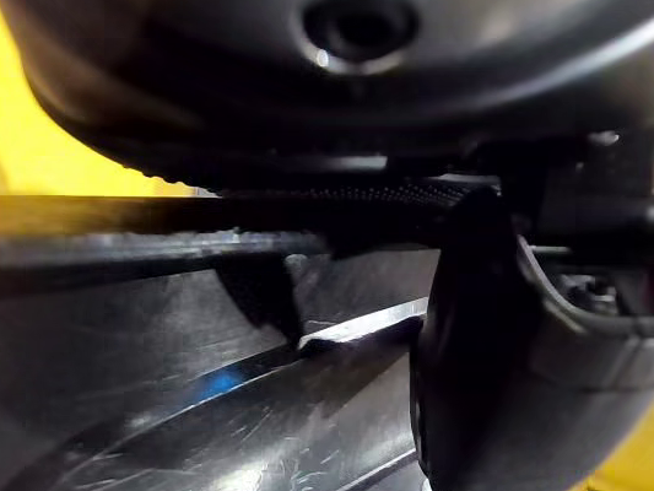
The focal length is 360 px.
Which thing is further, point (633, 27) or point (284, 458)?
point (284, 458)

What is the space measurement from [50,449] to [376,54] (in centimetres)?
8.3

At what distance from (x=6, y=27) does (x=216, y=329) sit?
5.4cm

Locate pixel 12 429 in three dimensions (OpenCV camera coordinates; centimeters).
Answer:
(-5.2, 3.0, 6.2)

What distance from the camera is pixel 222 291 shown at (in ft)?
0.229

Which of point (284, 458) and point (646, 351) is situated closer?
point (646, 351)

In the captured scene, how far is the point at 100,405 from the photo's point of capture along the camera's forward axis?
6.8 centimetres

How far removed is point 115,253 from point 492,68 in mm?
59

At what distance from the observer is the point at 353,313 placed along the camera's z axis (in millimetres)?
84

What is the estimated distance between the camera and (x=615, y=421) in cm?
5.2

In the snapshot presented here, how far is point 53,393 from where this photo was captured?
6.4 cm

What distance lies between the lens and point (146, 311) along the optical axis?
0.215 feet

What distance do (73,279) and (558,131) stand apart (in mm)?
72

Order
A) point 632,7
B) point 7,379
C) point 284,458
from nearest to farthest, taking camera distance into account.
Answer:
point 632,7 < point 7,379 < point 284,458

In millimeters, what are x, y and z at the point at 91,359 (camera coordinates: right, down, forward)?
(-40, 19, 64)

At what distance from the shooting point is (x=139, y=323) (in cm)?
6.6

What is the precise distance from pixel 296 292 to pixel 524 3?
58 millimetres

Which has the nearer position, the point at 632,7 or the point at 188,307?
the point at 632,7

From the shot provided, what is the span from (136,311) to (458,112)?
5.9cm

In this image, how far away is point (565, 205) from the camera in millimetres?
51

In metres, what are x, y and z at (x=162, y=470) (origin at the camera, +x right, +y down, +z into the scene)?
(-0.035, 0.048, 0.078)

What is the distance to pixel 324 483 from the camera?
0.100 m

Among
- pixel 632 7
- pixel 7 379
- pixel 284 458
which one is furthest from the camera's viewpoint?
pixel 284 458
